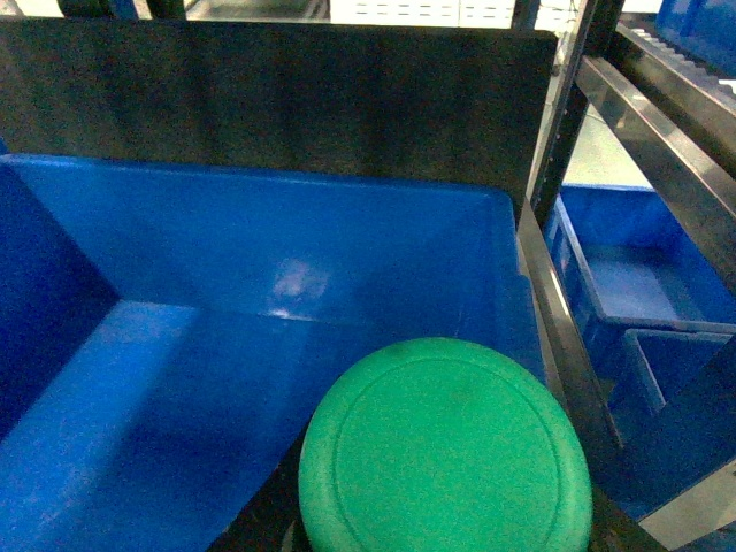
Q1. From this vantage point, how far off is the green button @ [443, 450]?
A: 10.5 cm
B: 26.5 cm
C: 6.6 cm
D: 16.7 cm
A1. C: 6.6 cm

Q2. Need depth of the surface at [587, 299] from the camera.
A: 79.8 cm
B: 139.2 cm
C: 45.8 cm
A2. A: 79.8 cm

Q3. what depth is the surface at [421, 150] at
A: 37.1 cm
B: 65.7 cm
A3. A: 37.1 cm

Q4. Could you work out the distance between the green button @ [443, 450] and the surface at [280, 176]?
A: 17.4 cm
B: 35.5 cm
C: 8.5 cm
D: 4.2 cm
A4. B: 35.5 cm

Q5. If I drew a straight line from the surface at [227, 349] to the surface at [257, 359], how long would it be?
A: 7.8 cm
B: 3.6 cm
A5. B: 3.6 cm

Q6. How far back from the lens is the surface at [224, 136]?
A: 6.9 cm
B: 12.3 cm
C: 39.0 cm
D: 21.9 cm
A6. C: 39.0 cm

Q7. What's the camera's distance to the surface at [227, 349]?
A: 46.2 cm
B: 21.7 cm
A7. A: 46.2 cm

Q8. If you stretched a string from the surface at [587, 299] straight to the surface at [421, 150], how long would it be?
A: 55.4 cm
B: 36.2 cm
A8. A: 55.4 cm

